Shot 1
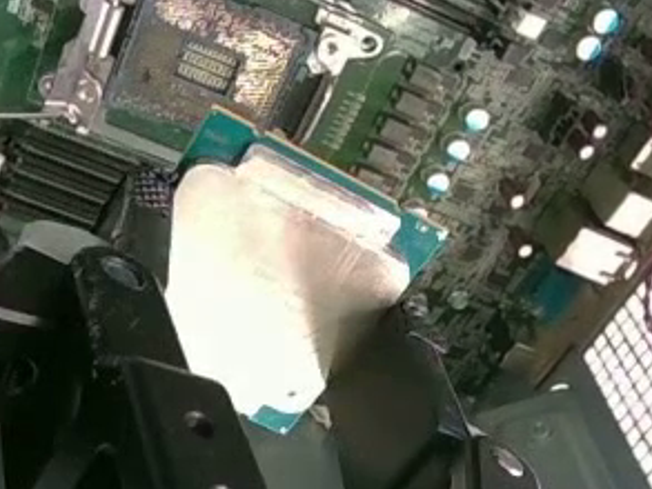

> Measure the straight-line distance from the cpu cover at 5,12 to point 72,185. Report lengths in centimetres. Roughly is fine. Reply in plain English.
Estimated: 6 cm.
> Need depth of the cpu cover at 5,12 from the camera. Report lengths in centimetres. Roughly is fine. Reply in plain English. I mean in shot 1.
Maybe 29 cm.
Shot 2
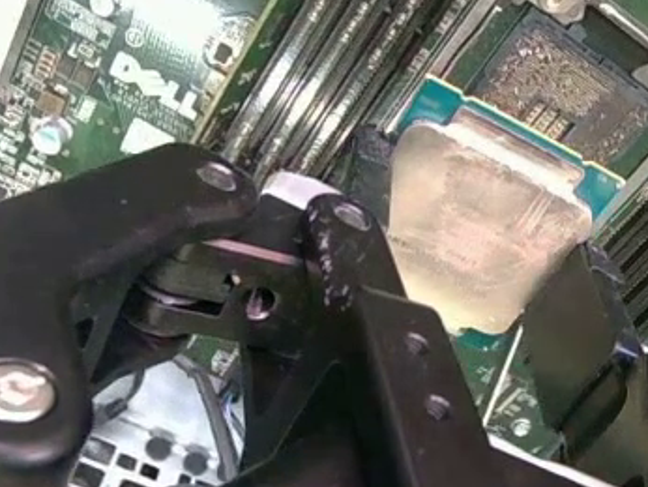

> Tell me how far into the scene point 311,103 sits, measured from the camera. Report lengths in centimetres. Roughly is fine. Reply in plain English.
Looks like 22 cm.
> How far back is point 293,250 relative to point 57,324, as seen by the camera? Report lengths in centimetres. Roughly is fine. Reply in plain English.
By about 4 cm.
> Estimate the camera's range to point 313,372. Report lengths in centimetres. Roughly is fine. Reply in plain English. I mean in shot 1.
Close to 15 cm.
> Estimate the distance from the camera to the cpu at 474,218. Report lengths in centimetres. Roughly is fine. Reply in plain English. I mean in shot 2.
It's roughly 15 cm from the lens.
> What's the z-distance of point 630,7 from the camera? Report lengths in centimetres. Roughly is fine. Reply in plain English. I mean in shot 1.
The depth is 31 cm.
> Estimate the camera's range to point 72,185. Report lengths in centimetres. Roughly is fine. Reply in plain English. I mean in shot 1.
I'd say 32 cm.
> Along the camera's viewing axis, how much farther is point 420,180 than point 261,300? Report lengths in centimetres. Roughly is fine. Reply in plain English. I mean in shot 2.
Looks like 3 cm.
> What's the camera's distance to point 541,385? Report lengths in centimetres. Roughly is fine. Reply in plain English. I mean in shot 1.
35 cm from the camera.
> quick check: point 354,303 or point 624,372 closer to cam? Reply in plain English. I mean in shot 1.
It's point 354,303.
